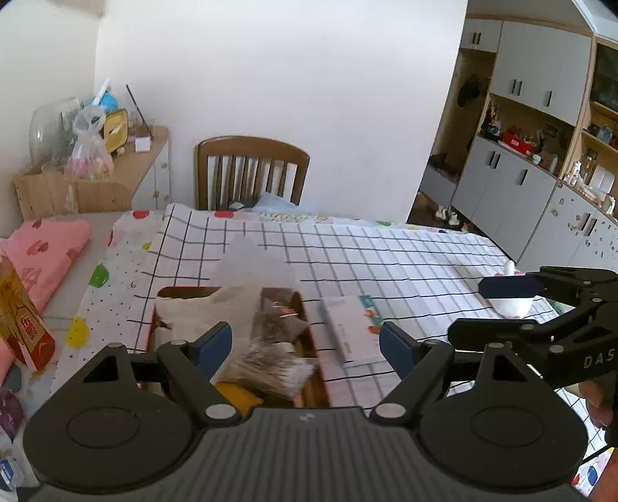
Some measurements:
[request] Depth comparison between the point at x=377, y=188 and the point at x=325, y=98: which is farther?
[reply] point at x=377, y=188
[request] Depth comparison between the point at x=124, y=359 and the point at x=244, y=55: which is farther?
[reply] point at x=244, y=55
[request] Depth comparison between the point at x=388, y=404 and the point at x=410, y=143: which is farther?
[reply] point at x=410, y=143
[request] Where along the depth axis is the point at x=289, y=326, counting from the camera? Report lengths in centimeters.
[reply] 31.3
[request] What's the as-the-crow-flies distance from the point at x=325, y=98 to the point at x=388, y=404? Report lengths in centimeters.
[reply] 126.0
